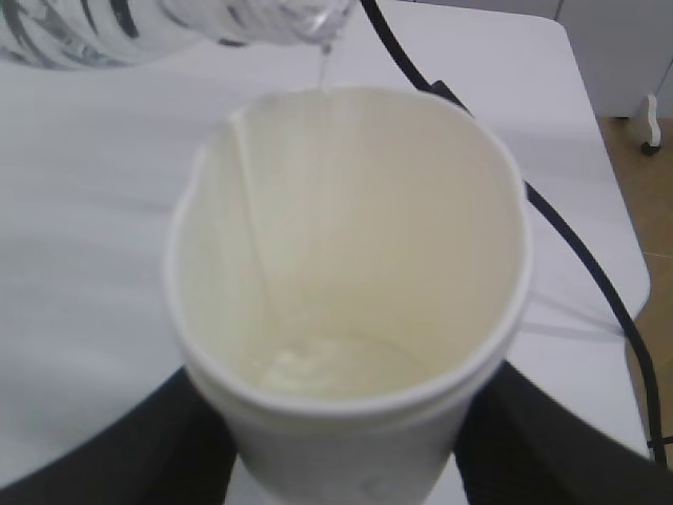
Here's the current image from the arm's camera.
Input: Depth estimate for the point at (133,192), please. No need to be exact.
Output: 312 mm
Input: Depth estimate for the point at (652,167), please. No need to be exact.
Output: 1495 mm
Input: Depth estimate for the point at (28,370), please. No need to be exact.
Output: 222 mm
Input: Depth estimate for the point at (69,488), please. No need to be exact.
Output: 63 mm
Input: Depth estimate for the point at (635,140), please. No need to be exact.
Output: 1601 mm
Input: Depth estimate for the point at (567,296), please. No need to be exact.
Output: 267 mm
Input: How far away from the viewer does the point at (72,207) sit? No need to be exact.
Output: 299 mm
